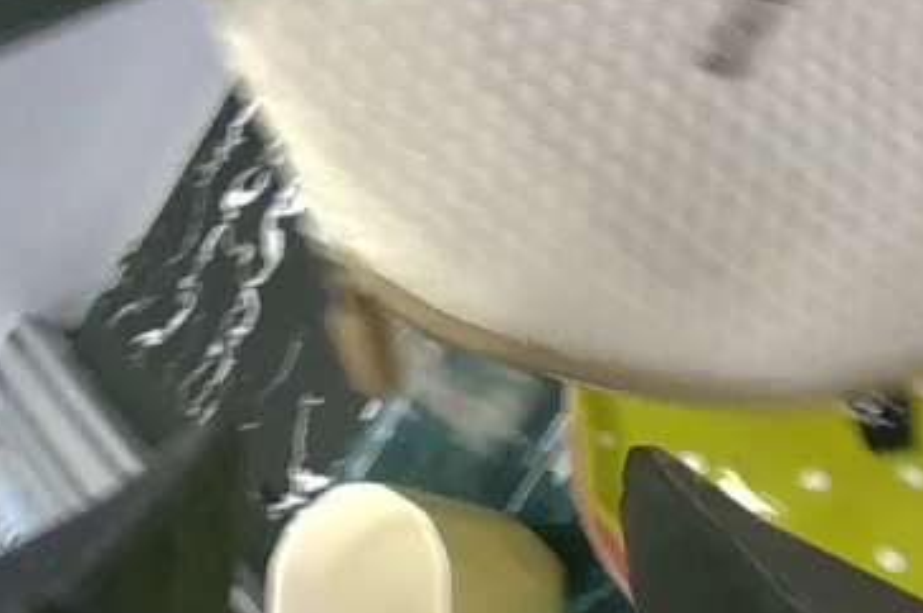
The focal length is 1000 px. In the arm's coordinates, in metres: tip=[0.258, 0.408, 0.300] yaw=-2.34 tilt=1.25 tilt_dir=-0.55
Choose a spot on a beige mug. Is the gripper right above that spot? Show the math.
Beige mug: pixel (417, 601)
Going straight down, the gripper lands at: (853, 582)
Error right in the image ≈ -0.123 m
Error up in the image ≈ -0.006 m
Image right, in the arm's axes = (cos(yaw), sin(yaw)) = (cos(-2.34), sin(-2.34)) = (-0.696, -0.718)
Image up, in the arm's axes = (-sin(yaw), cos(yaw)) = (0.718, -0.696)
Move = error right × image right + error up × image up = -0.123 × (-0.696, -0.718) + (-0.006) × (0.718, -0.696) = (0.081, 0.092) m
New position = tip + move = (0.258, 0.408) + (0.081, 0.092) = (0.339, 0.500) m
Distance to move = √(0.081² + 0.092²) = 0.123 m
Lined up (within 0.02 m)? 0.123 ≥ 0.02, so no
